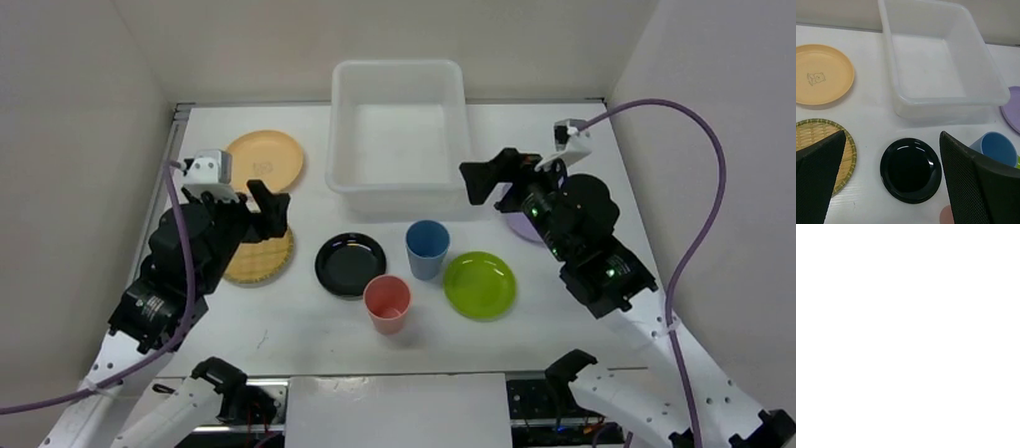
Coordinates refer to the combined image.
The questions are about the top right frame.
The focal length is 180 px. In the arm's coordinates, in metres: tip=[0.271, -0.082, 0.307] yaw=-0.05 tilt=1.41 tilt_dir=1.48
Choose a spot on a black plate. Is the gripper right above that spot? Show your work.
Black plate: pixel (911, 169)
Spot straight below the gripper: (862, 187)
Error right in the picture ≈ 0.111 m
Error up in the picture ≈ 0.043 m
Picture right, in the arm's axes = (cos(yaw), sin(yaw)) = (cos(-0.05), sin(-0.05)) = (0.999, -0.050)
Picture up, in the arm's axes = (-sin(yaw), cos(yaw)) = (0.050, 0.999)
Move = error right × picture right + error up × picture up = 0.111 × (0.999, -0.050) + 0.043 × (0.050, 0.999) = (0.113, 0.037) m
Goal = tip + move = (0.271, -0.082) + (0.113, 0.037) = (0.384, -0.045) m
Length of the move = √(0.113² + 0.037²) = 0.119 m
Lined up (within 0.02 m)? 0.119 ≥ 0.02, so no
